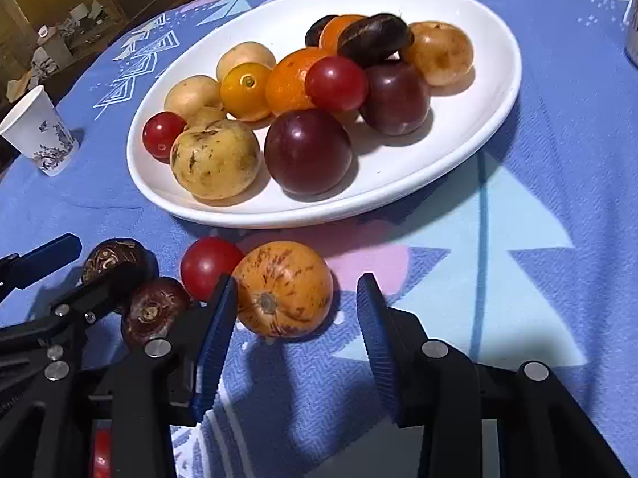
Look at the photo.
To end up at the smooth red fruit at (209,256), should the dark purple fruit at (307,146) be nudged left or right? Left
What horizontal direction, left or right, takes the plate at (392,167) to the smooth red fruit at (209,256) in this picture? Left
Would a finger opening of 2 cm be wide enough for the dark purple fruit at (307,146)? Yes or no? No
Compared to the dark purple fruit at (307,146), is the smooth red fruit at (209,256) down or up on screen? Down
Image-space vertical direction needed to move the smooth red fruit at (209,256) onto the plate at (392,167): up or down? Up
